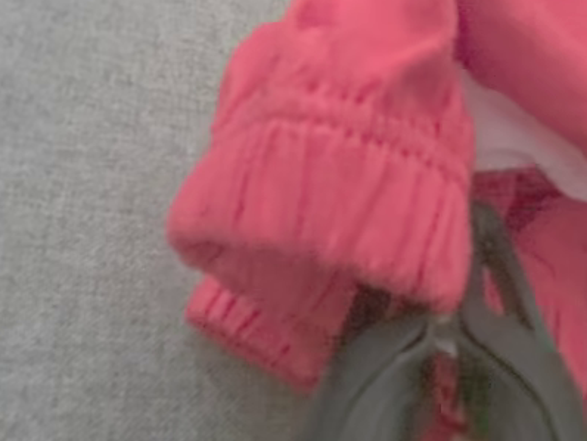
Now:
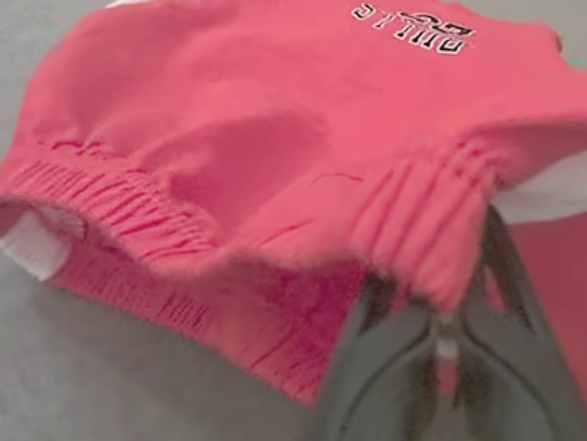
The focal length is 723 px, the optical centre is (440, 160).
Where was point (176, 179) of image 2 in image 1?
out of view
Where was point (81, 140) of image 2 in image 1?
hidden
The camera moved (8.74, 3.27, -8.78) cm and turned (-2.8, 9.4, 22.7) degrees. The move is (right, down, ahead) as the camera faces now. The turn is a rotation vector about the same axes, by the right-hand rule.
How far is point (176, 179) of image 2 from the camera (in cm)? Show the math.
In image 1: out of view, so can't triangulate
Depth ≈ 19.0 cm
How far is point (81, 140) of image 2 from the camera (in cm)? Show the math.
In image 1: hidden, so can't triangulate
Depth ≈ 20.3 cm
